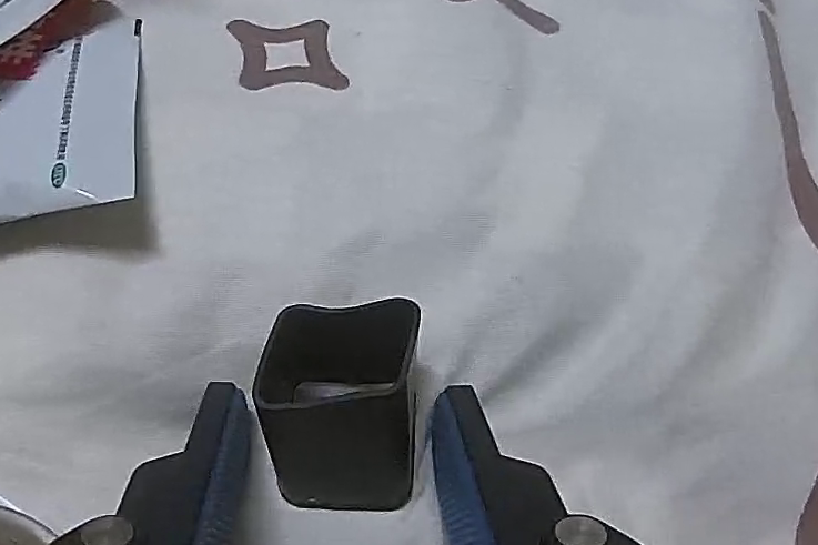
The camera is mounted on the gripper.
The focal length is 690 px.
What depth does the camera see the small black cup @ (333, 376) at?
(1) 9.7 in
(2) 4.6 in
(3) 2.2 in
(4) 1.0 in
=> 2
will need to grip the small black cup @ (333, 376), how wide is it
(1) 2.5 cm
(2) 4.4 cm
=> 1
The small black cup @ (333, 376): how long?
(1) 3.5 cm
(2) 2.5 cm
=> 1
